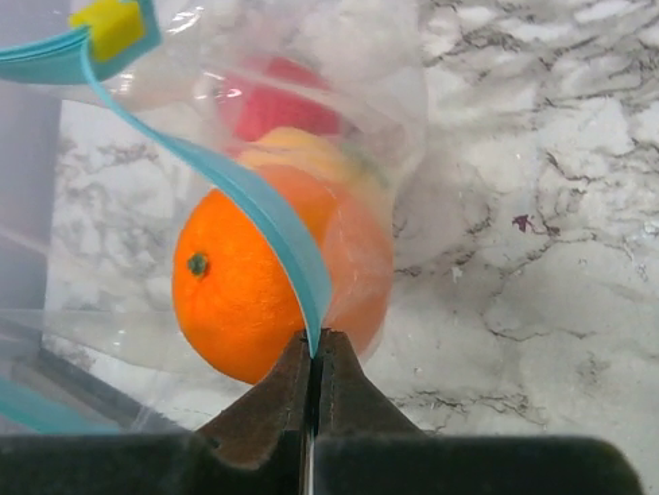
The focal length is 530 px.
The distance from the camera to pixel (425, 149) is 31.6 centimeters.
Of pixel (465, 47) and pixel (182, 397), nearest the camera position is pixel (465, 47).
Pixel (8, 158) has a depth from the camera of 60.6 centimeters.
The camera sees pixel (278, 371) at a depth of 10.9 centimeters.
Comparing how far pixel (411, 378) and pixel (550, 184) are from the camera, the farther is pixel (411, 378).
